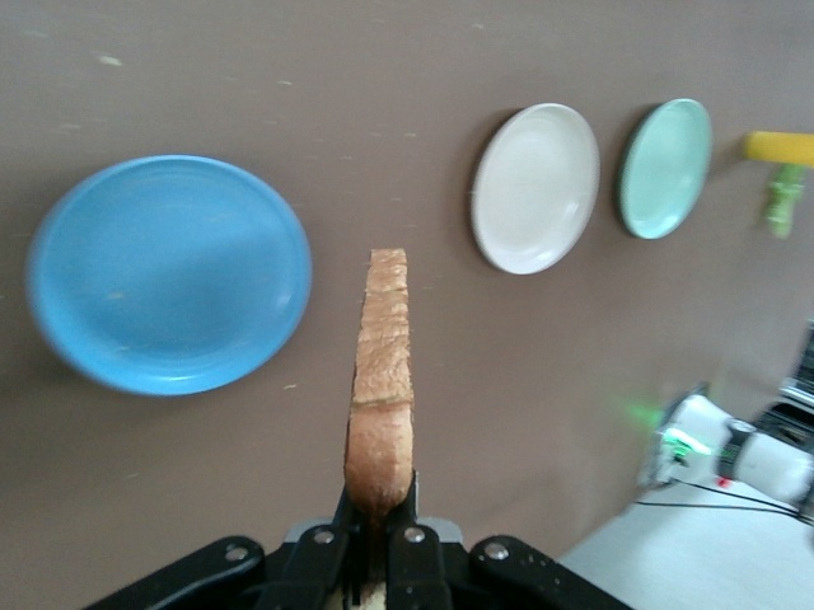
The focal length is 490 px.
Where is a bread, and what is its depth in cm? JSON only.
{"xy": [379, 422], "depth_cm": 14.0}
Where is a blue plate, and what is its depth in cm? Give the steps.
Position in the image: (171, 263)
Endpoints: (156, 156), (182, 392)
Size in pixels = sqrt((182 - 156)^2 + (392 - 156)^2) = 237 px
Real size ≈ 19.4 cm
Distance from the camera = focal length * real size / size in pixels = 490 * 19.4 / 237 = 40.1 cm
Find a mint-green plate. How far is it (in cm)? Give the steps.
Position in the image: (665, 168)
Endpoints: (643, 236), (688, 99)
Size in pixels = sqrt((688 - 643)^2 + (236 - 99)^2) = 144 px
Real size ≈ 19.6 cm
Distance from the camera = focal length * real size / size in pixels = 490 * 19.6 / 144 = 66.7 cm
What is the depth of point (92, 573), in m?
0.456
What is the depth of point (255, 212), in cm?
41.2
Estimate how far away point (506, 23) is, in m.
0.499
